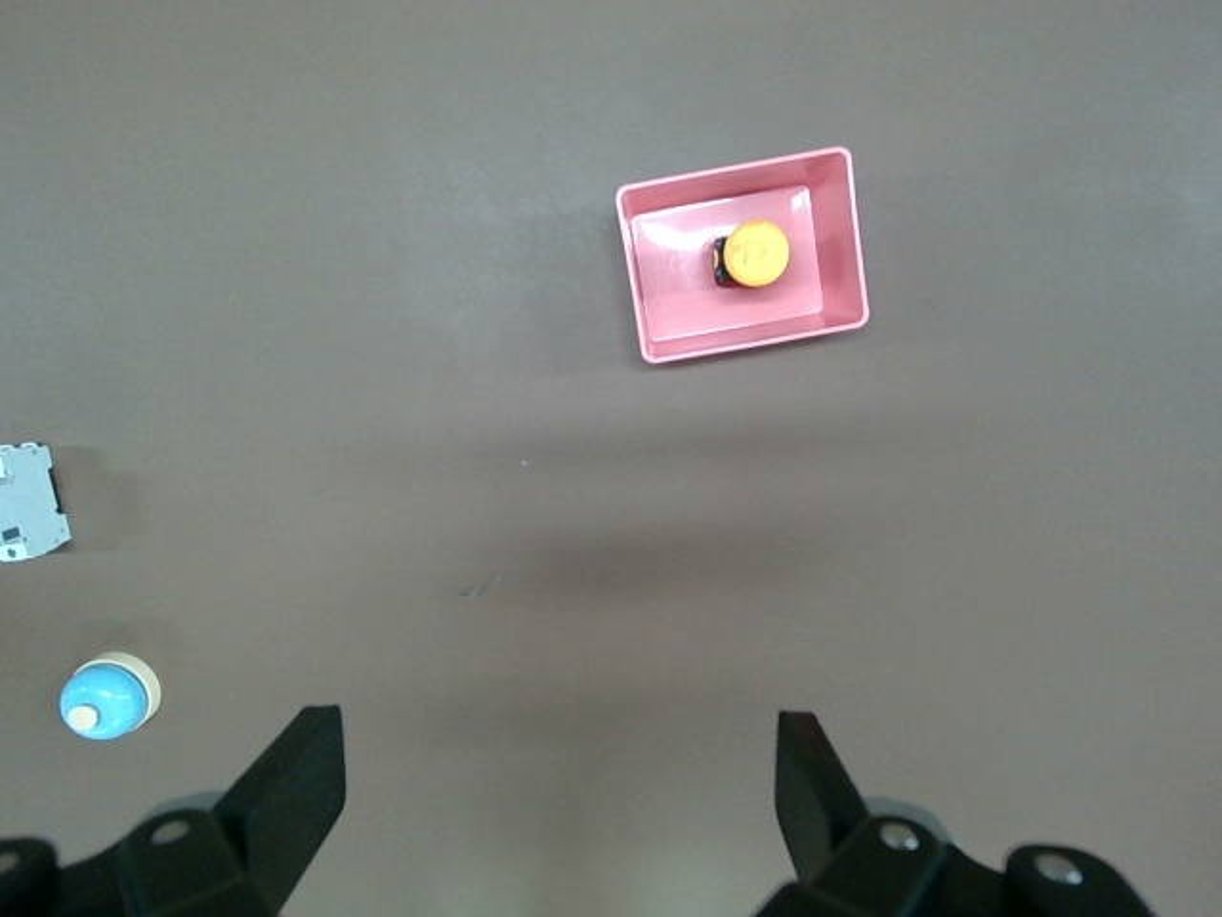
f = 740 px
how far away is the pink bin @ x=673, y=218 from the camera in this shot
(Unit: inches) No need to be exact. 20 inches or so.
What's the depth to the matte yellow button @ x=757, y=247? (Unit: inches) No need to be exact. Somewhere near 17 inches.
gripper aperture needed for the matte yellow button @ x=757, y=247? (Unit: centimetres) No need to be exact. 4 centimetres or so.
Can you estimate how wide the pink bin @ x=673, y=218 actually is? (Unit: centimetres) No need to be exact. It measures about 15 centimetres.
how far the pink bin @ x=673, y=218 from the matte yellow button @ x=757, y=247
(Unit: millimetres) I get 94 millimetres.
